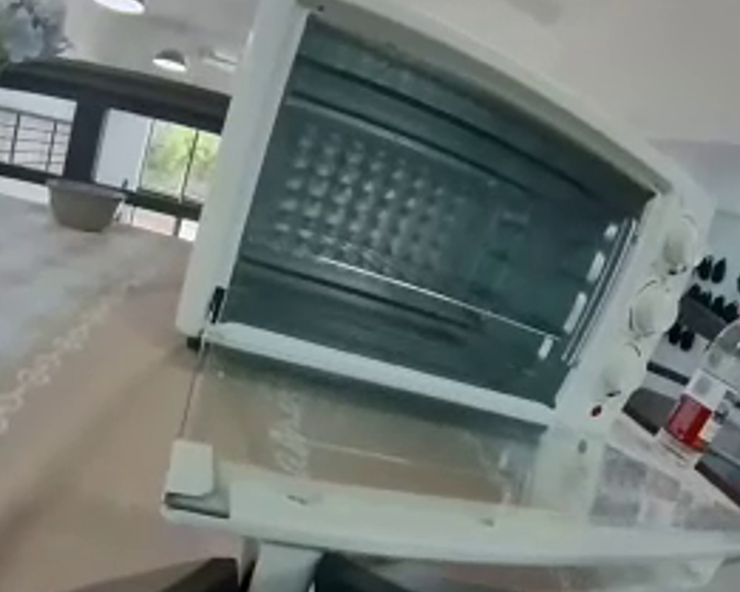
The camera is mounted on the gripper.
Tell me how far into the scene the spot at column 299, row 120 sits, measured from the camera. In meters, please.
It's roughly 0.279 m from the lens.
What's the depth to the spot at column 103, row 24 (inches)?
The camera is 202.1 in from the spot at column 103, row 24.
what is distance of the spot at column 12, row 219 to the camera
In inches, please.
17.8 in or so.
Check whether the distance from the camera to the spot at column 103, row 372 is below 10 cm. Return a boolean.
false
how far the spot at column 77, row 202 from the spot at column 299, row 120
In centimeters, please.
Close to 40.6 cm.
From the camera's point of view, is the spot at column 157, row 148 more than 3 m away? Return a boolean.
true
